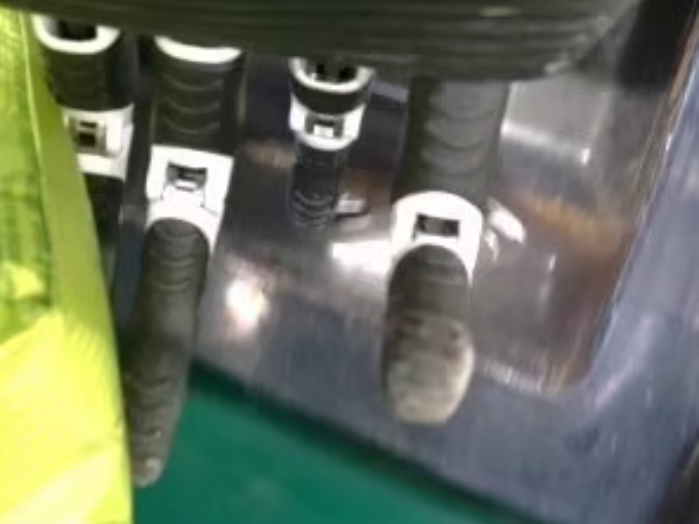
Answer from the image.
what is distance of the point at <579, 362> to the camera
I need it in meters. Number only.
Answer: 0.222
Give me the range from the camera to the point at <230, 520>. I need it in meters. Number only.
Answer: 0.212
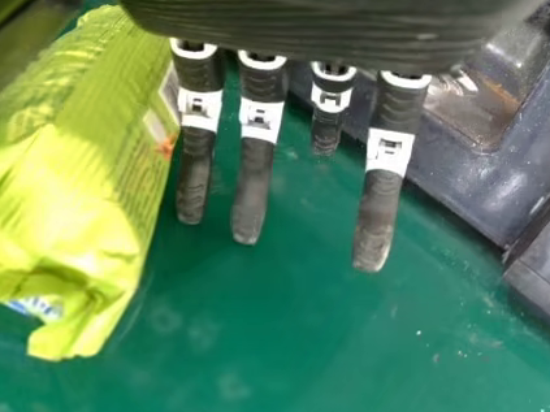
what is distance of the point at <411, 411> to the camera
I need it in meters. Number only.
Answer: 0.141
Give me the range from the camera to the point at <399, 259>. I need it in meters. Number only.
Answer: 0.206
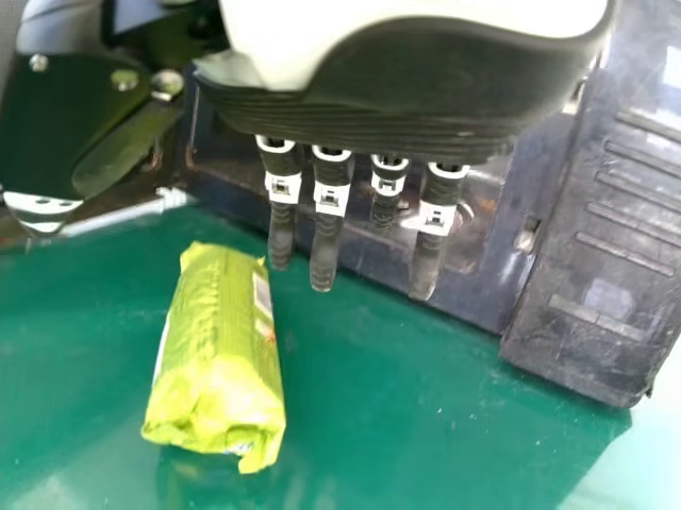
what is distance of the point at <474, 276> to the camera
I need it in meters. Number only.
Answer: 0.269
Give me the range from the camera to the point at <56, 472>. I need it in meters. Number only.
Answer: 0.113
